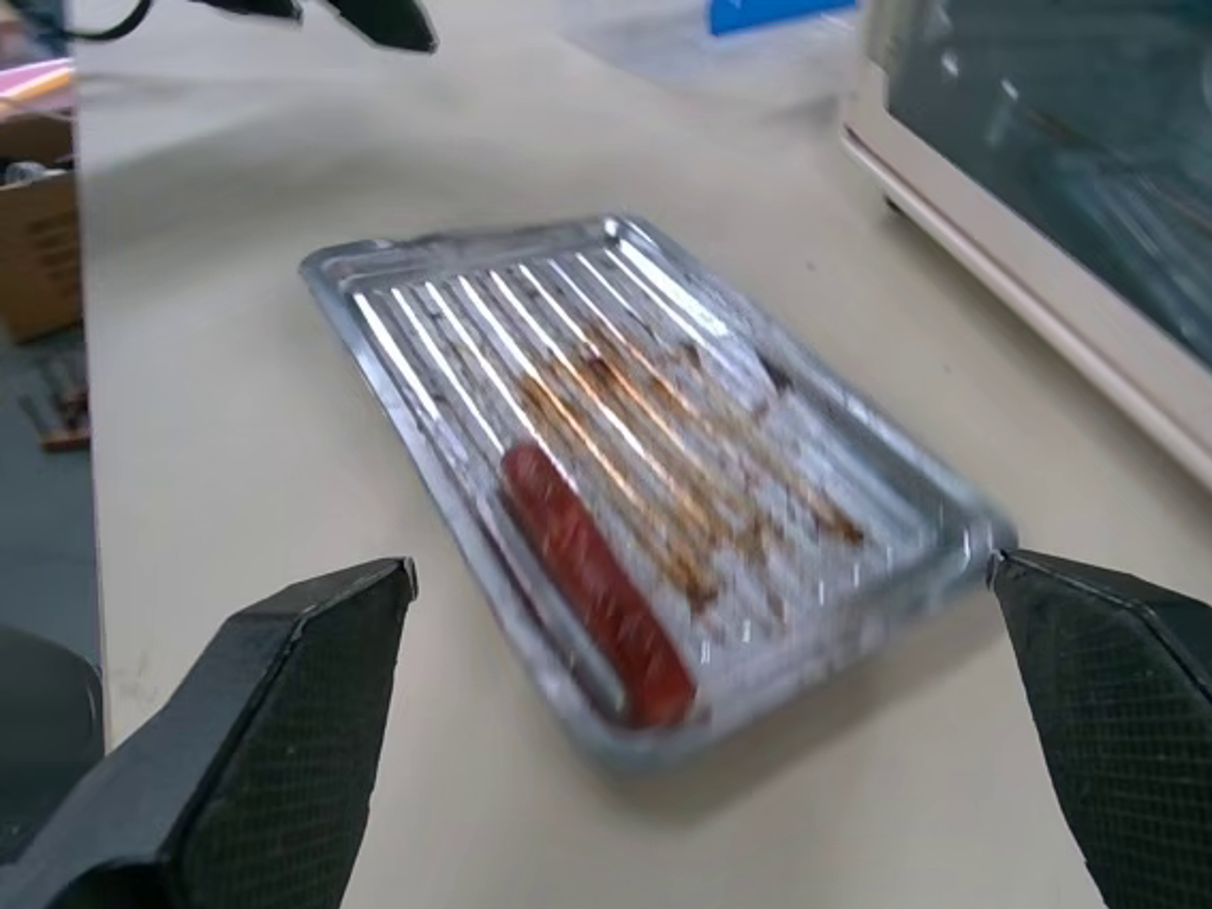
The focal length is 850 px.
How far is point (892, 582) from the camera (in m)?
0.224
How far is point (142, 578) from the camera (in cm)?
21.6
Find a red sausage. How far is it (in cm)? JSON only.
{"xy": [558, 525], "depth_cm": 20.9}
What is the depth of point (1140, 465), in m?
0.278
